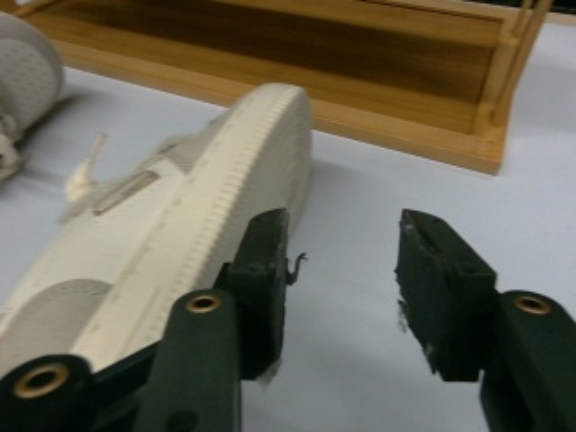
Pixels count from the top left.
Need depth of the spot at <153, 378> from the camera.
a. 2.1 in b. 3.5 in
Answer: a. 2.1 in
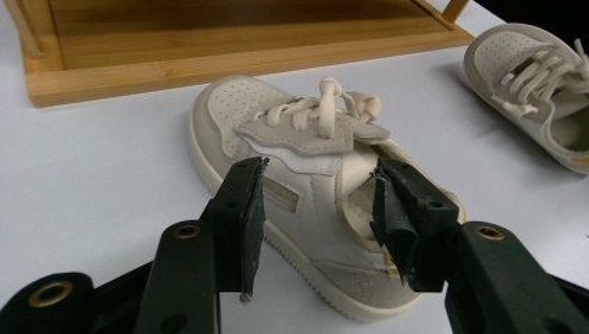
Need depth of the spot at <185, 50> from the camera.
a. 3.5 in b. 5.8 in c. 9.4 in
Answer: c. 9.4 in
